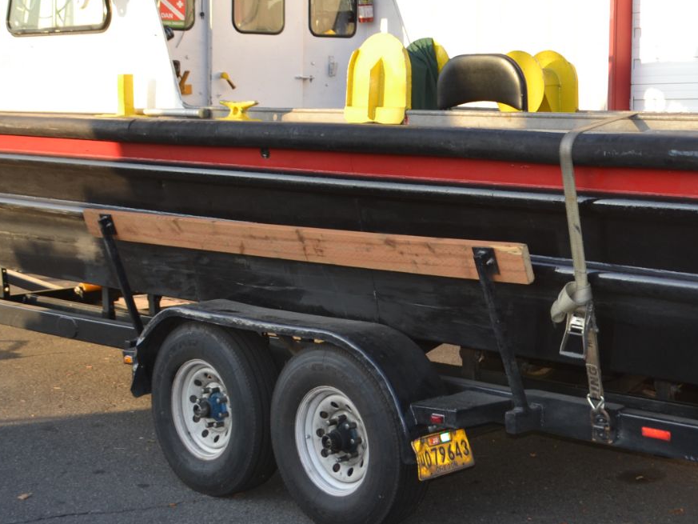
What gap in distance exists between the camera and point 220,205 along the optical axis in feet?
17.0

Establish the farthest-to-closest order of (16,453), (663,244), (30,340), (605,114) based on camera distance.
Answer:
(30,340) → (16,453) → (605,114) → (663,244)

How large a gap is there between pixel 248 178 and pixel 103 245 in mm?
1230

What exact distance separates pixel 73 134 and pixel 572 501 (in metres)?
2.70

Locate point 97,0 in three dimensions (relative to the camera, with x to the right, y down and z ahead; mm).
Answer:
(-1203, -1267, 6101)

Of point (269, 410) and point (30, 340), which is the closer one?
point (269, 410)

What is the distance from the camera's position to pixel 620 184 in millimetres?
3834

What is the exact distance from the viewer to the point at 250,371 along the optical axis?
4.94 metres

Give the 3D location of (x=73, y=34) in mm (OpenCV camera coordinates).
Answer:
(-1341, -1121, 6232)

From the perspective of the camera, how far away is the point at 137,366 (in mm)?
5420

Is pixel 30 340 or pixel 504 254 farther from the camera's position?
pixel 30 340

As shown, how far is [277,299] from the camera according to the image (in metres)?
5.17

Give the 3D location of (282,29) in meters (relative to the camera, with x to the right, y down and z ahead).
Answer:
(-0.35, -1.23, 6.53)

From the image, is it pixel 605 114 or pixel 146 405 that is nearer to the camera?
pixel 605 114

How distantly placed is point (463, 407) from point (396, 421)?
241 millimetres

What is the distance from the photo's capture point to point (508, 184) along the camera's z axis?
411 centimetres

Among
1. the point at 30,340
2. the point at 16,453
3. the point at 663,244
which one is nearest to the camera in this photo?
the point at 663,244

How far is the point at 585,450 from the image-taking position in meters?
5.72

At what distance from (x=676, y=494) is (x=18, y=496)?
269 centimetres

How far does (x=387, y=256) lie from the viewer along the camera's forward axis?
14.9 ft

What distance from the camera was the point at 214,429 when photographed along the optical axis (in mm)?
5244

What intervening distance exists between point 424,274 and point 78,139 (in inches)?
77.5

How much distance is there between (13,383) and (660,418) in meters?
4.43
